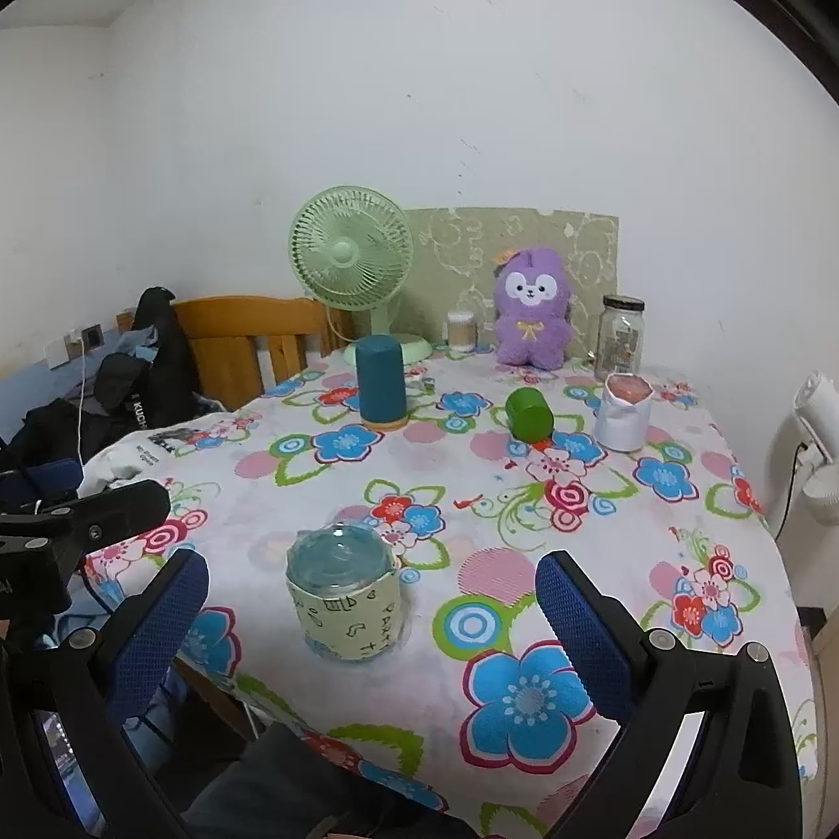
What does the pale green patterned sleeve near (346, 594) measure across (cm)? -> 6.1cm.
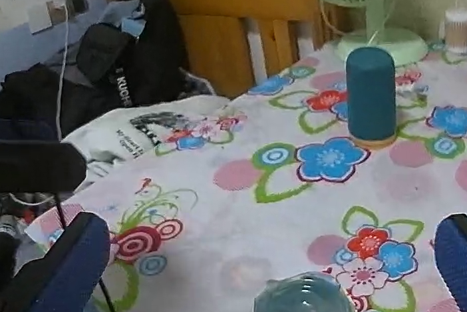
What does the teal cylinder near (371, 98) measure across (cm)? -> 5.6cm.
